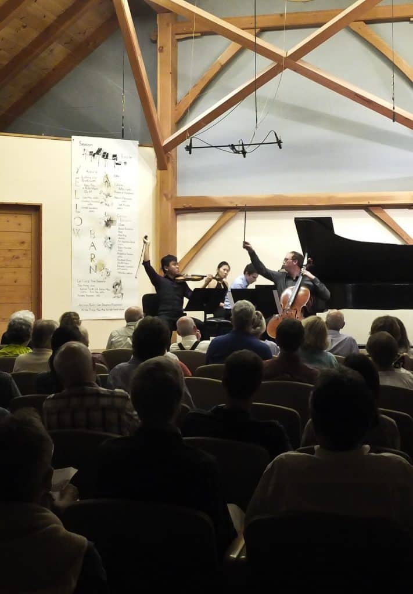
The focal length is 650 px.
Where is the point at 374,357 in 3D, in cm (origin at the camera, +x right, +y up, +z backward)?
(86, -31, -334)

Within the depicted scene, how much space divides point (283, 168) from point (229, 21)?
2225 mm

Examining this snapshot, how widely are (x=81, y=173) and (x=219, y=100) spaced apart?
7.71 ft

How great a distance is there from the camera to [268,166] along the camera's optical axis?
958 centimetres

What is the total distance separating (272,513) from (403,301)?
17.5 ft

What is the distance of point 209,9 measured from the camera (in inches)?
372

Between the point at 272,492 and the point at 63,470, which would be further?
the point at 63,470

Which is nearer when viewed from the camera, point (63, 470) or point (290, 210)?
point (63, 470)

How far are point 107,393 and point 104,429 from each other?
144 millimetres

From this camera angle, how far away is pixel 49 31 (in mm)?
8703

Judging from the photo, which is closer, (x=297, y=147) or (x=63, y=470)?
(x=63, y=470)

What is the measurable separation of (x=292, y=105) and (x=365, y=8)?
7.41 feet

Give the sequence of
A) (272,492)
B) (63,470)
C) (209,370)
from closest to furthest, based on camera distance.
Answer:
(272,492) → (63,470) → (209,370)

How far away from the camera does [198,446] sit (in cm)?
217

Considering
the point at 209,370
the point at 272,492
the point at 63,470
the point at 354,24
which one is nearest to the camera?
the point at 272,492

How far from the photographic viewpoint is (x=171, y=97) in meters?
9.51

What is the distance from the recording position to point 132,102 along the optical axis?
9.65 metres

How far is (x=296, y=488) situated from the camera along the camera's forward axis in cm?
176

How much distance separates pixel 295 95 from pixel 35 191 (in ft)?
13.0

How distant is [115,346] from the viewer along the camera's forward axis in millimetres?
5398

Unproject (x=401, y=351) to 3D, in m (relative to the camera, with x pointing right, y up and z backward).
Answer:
(1.18, -0.33, -3.95)

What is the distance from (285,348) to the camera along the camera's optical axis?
3469 millimetres

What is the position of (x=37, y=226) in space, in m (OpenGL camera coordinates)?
(-2.30, 0.96, -8.88)
